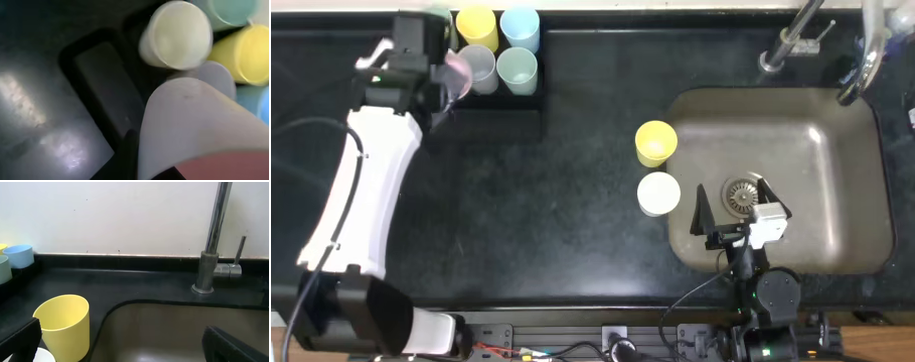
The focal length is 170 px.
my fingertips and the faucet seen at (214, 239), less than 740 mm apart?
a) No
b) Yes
b
